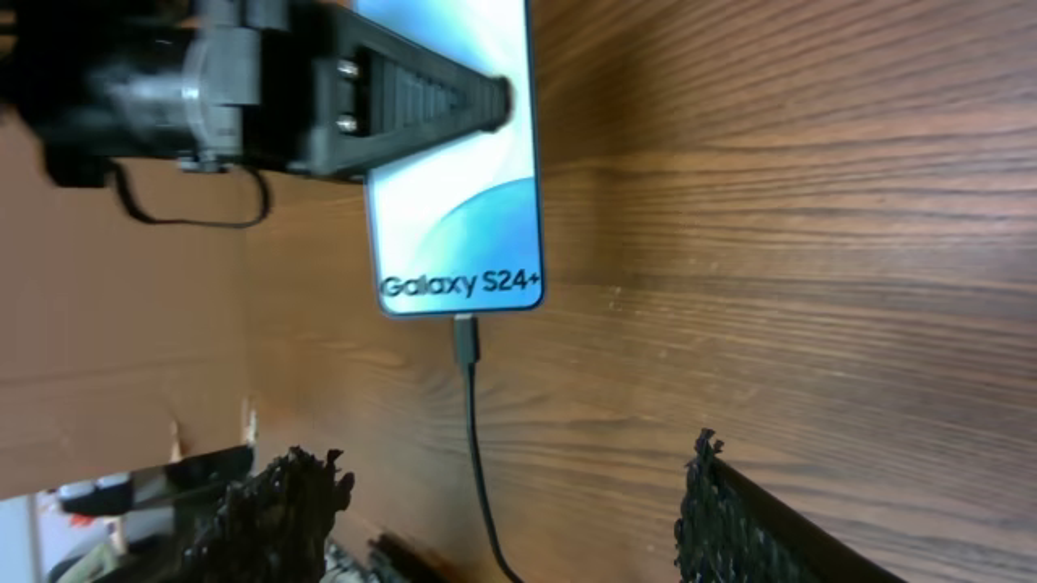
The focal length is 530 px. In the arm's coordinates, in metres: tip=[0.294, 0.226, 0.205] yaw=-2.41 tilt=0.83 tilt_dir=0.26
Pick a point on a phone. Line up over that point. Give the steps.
Phone: at (451, 196)
Going straight down, the gripper lands at: (832, 337)
Offset right in the picture: about -0.115 m
Offset up in the picture: about 0.063 m
Picture right, in the arm's axes = (cos(yaw), sin(yaw)) = (cos(-2.41), sin(-2.41)) = (-0.744, -0.668)
Picture up, in the arm's axes = (-sin(yaw), cos(yaw)) = (0.668, -0.744)
Move = offset right * picture right + offset up * picture up = -0.115 * (-0.744, -0.668) + 0.063 * (0.668, -0.744) = (0.128, 0.030) m
Goal = tip + move = (0.294, 0.226) + (0.128, 0.030) = (0.422, 0.256) m
Length of the move = sqrt(0.128^2 + 0.030^2) = 0.131 m
Lined up to begin with (within 0.02 m)? 0.131 >= 0.02, so no
